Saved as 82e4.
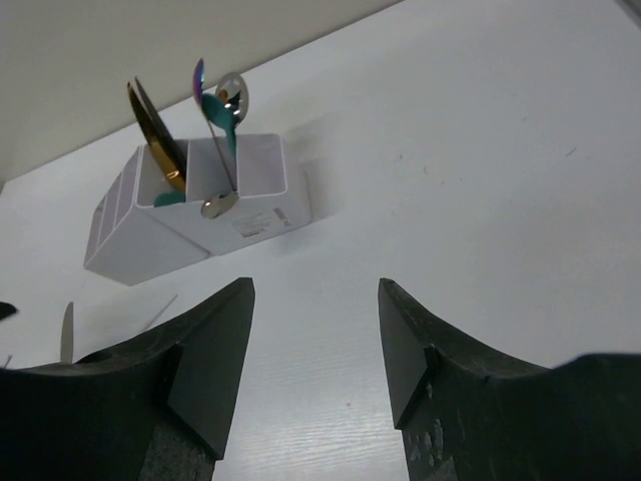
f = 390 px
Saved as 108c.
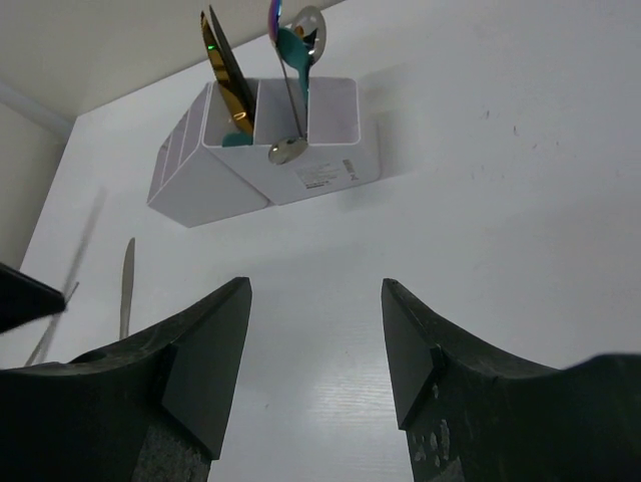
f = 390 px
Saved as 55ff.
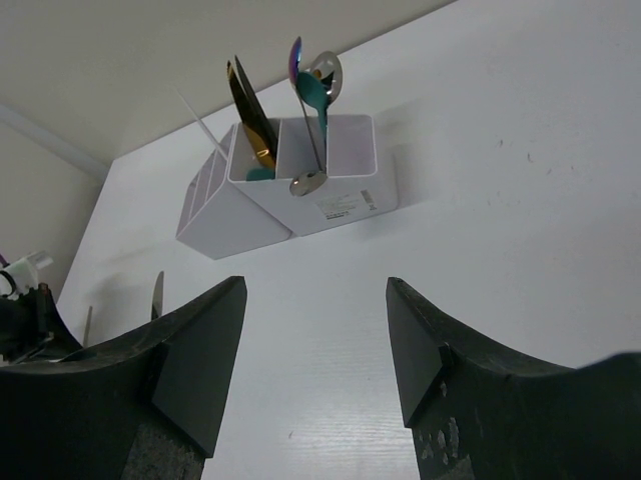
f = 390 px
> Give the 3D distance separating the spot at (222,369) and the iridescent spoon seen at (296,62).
15.1 in
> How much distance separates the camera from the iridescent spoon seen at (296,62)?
16.8 in
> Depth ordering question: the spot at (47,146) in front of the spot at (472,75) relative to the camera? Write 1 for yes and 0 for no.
0
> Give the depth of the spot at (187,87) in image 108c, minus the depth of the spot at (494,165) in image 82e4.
11.2 in
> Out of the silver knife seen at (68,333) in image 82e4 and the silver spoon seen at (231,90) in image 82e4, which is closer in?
the silver spoon
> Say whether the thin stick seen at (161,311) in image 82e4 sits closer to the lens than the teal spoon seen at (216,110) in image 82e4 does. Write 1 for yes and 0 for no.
0
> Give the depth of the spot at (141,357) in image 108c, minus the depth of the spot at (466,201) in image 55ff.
-13.7 in
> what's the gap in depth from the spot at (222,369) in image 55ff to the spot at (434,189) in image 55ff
12.9 in
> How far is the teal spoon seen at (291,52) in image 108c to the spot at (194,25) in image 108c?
14.0 in
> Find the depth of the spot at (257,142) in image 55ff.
18.2 in
